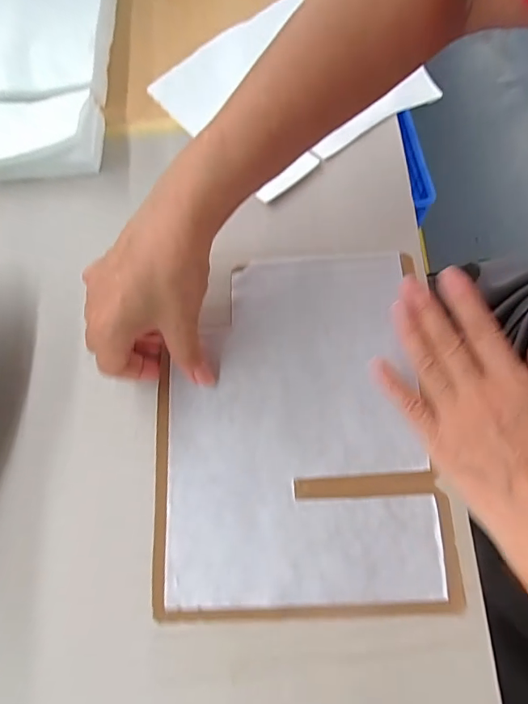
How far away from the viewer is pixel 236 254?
1.178 ft

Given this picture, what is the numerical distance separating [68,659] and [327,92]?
39.1cm

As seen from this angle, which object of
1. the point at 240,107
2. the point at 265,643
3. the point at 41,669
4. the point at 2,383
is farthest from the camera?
the point at 2,383

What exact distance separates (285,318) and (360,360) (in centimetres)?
6.6

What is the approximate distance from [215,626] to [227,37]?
1.622 feet

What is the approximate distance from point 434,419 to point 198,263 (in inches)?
6.81

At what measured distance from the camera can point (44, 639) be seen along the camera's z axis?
326 millimetres

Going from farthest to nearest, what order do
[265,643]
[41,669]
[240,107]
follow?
1. [41,669]
2. [265,643]
3. [240,107]

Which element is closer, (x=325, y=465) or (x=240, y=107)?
(x=240, y=107)

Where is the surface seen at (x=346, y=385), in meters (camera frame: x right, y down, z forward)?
(0.063, 0.023, 0.329)

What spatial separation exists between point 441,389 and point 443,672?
16.7 cm

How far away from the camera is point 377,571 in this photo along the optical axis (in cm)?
28.9

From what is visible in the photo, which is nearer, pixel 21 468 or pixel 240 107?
pixel 240 107

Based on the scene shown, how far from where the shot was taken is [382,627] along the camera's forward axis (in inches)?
11.01

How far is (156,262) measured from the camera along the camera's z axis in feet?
0.851

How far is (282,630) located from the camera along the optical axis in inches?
11.29

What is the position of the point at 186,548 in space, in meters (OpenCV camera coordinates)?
(-0.048, 0.126, 0.307)

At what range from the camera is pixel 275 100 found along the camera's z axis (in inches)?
9.62

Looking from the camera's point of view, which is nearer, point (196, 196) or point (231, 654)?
point (196, 196)

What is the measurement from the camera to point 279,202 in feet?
1.219

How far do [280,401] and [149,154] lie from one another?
247 millimetres

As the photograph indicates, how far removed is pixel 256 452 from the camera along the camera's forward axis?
320 millimetres

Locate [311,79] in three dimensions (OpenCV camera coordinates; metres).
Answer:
(0.029, -0.157, 0.251)
